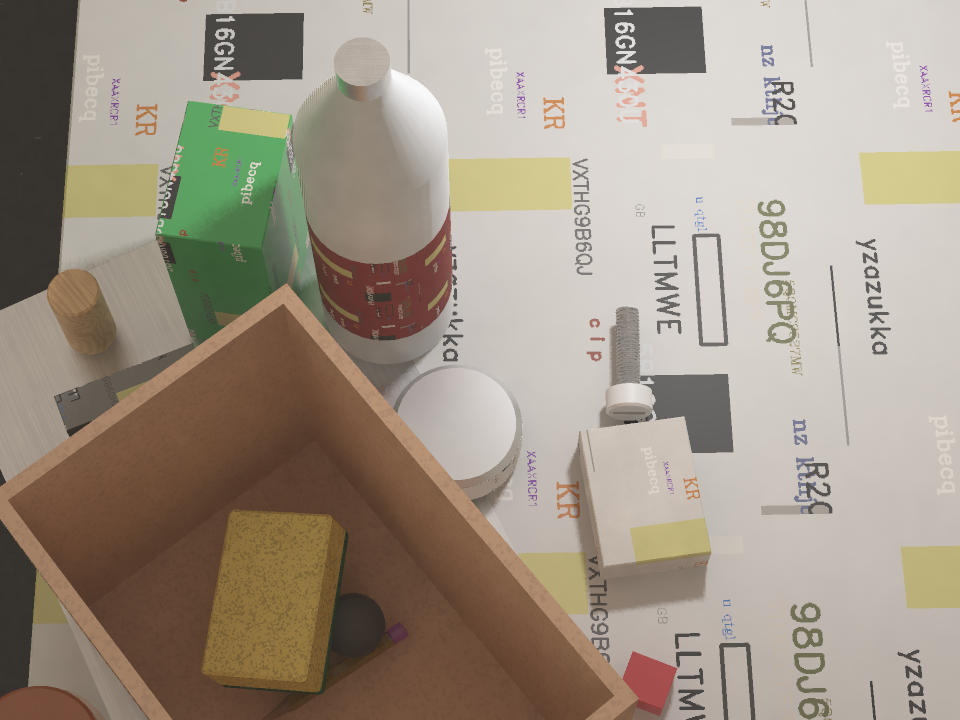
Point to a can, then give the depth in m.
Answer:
(465,424), 1.251 m

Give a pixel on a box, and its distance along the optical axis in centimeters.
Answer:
[643,498], 124.0 centimeters

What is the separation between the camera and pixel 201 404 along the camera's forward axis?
1.112 meters

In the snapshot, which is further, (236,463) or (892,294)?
(892,294)

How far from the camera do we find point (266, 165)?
1.187 metres

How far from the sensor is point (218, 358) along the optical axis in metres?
1.079

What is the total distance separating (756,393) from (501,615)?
10.99 inches

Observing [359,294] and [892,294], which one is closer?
[359,294]

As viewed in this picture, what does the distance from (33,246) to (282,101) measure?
0.959m

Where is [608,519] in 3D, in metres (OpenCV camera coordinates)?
(0.081, 0.101, 1.234)

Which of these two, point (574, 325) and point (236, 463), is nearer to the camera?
point (236, 463)

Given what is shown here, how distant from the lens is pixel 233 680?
1.166 meters

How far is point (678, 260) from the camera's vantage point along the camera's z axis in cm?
133.6

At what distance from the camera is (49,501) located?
1.074m

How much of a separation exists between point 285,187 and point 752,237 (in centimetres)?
33.4

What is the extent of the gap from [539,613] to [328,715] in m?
0.241

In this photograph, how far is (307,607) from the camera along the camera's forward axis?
1158 mm

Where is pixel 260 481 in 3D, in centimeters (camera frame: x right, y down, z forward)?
(-14.3, 7.9, 127.0)

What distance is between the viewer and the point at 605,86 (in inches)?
54.71
